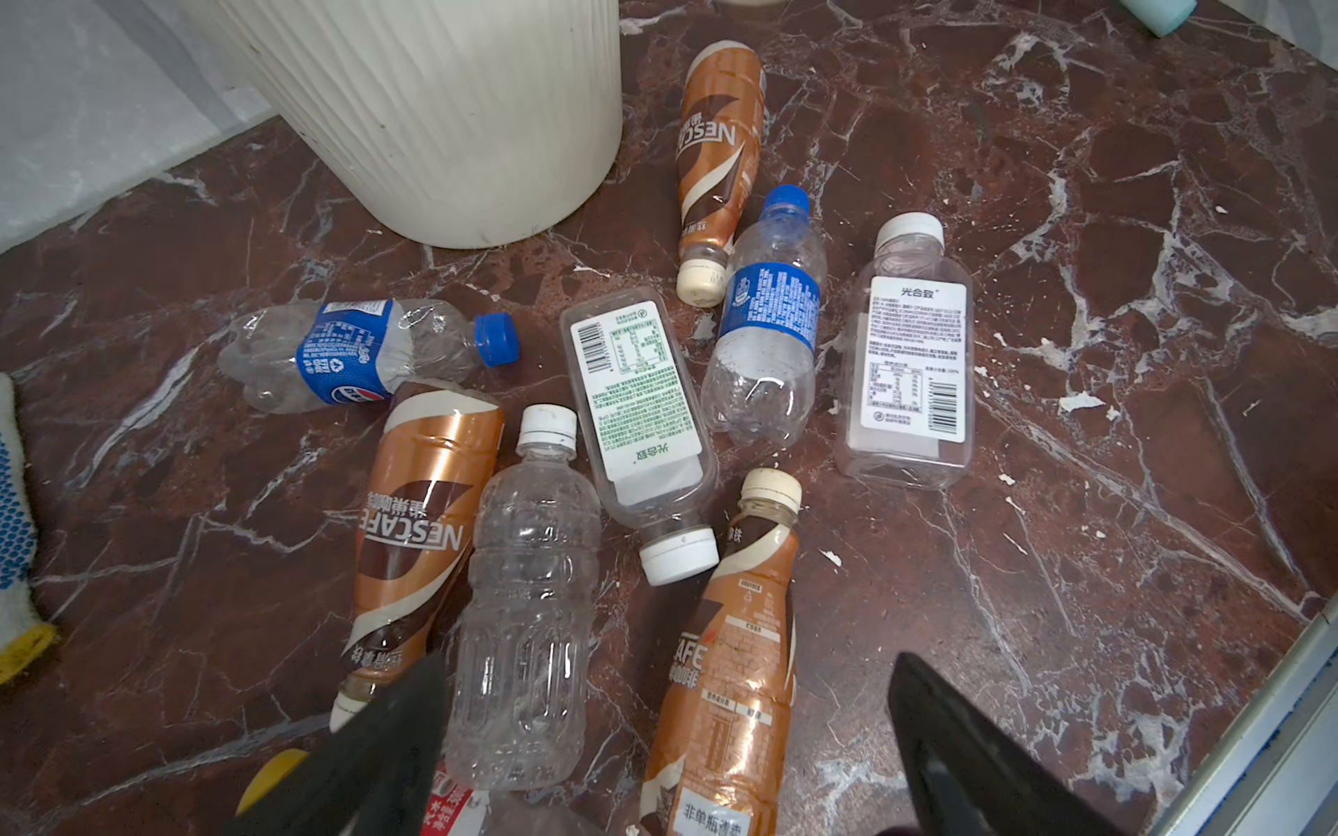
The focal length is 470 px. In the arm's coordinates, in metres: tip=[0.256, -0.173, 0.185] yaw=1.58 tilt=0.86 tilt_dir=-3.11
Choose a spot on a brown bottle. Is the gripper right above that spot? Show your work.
Brown bottle: pixel (718, 753)
Spot straight below the gripper: (670, 648)
Gap right in the image ≈ 0.019 m
Gap up in the image ≈ -0.033 m
Image right, in the arm's axes = (cos(yaw), sin(yaw)) = (cos(1.58), sin(1.58)) = (-0.009, 1.000)
Image up, in the arm's axes = (-sin(yaw), cos(yaw)) = (-1.000, -0.009)
Move = gap right × image right + gap up × image up = 0.019 × (-0.009, 1.000) + (-0.033) × (-1.000, -0.009) = (0.033, 0.019) m
Goal = tip + move = (0.256, -0.173) + (0.033, 0.019) = (0.289, -0.154) m
Distance to move = √(0.033² + 0.019²) = 0.038 m
Lined up (within 0.02 m)? 0.038 ≥ 0.02, so no
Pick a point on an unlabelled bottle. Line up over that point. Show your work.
Unlabelled bottle: pixel (518, 709)
Spot straight below the gripper: (670, 648)
Gap right in the image ≈ -0.064 m
Gap up in the image ≈ -0.018 m
Image right, in the arm's axes = (cos(yaw), sin(yaw)) = (cos(1.58), sin(1.58)) = (-0.009, 1.000)
Image up, in the arm's axes = (-sin(yaw), cos(yaw)) = (-1.000, -0.009)
Move = gap right × image right + gap up × image up = -0.064 × (-0.009, 1.000) + (-0.018) × (-1.000, -0.009) = (0.019, -0.064) m
Goal = tip + move = (0.256, -0.173) + (0.019, -0.064) = (0.275, -0.237) m
Distance to move = √(0.019² + (-0.064)²) = 0.067 m
Already lined up (within 0.02 m)? 0.067 ≥ 0.02, so no
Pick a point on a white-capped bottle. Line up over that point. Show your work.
White-capped bottle: pixel (908, 390)
Spot straight below the gripper: (670, 648)
Gap right in the image ≈ 0.133 m
Gap up in the image ≈ 0.122 m
Image right, in the arm's axes = (cos(yaw), sin(yaw)) = (cos(1.58), sin(1.58)) = (-0.009, 1.000)
Image up, in the arm's axes = (-sin(yaw), cos(yaw)) = (-1.000, -0.009)
Move = gap right × image right + gap up × image up = 0.133 × (-0.009, 1.000) + 0.122 × (-1.000, -0.009) = (-0.123, 0.132) m
Goal = tip + move = (0.256, -0.173) + (-0.123, 0.132) = (0.133, -0.041) m
Distance to move = √((-0.123)² + 0.132²) = 0.180 m
Already lined up (within 0.02 m)? 0.180 ≥ 0.02, so no
